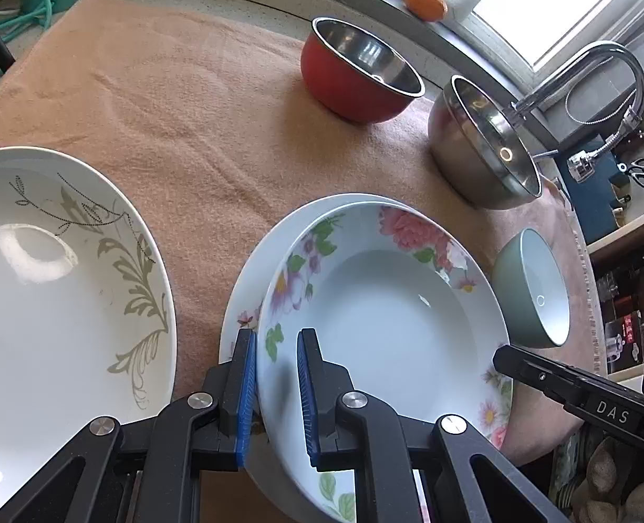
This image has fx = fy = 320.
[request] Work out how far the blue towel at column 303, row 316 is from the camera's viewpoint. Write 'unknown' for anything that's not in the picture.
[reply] unknown
